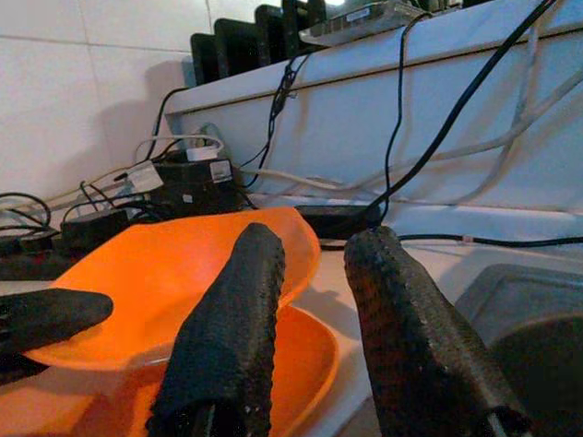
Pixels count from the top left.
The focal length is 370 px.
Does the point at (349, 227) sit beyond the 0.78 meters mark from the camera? no
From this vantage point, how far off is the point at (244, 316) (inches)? 2.5 inches
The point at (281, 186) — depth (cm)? 60.1 centimeters
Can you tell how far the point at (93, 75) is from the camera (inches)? 27.6 inches
